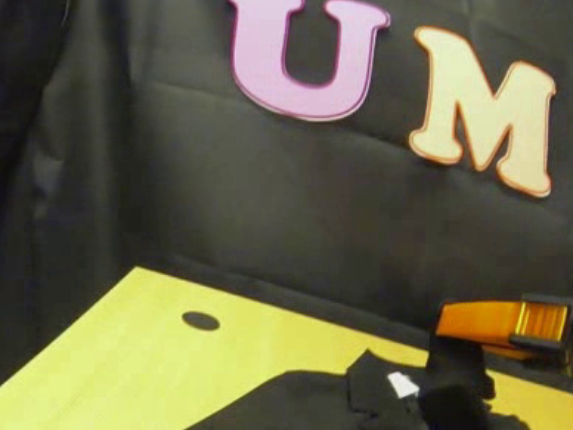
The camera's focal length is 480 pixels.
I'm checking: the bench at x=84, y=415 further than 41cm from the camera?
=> no
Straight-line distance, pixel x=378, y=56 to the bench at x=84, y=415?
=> 87.6cm
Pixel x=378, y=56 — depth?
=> 90.5cm
